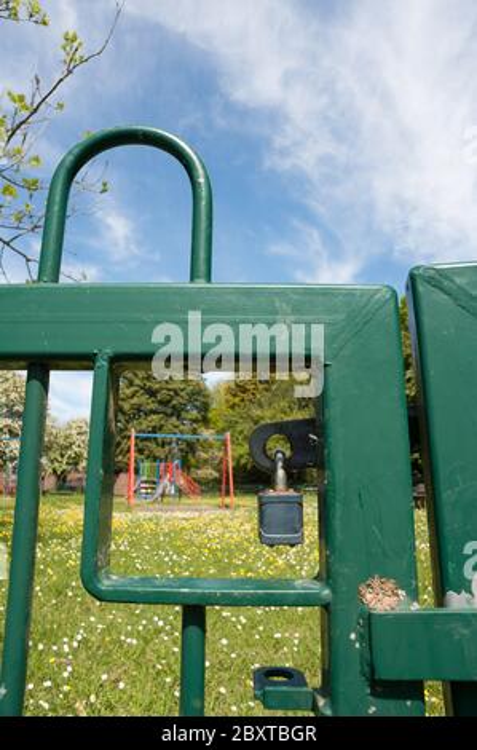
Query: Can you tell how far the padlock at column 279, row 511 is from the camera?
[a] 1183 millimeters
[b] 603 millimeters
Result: b
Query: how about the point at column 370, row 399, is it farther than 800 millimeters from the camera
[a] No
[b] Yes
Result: a
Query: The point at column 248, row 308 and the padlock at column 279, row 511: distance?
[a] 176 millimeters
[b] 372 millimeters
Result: a
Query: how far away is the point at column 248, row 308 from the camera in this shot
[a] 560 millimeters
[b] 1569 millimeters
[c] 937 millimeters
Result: a
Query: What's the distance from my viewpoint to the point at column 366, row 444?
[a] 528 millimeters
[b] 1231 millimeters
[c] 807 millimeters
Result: a
